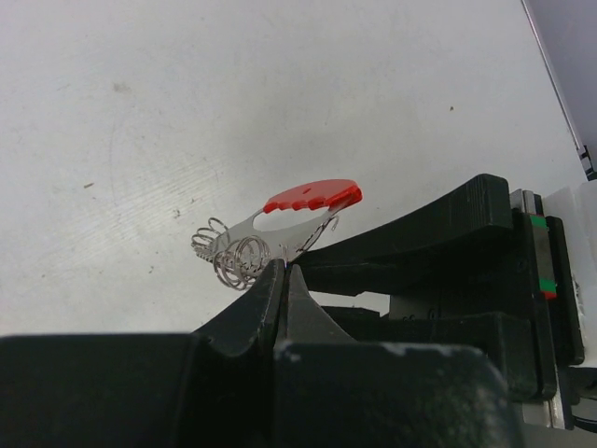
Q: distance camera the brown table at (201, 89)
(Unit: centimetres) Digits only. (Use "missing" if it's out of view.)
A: missing
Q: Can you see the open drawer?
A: nope
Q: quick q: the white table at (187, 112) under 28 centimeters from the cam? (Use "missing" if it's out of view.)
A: nope
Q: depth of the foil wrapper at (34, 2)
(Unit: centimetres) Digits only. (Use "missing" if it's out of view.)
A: missing
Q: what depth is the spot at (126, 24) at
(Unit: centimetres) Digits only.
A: 45.8
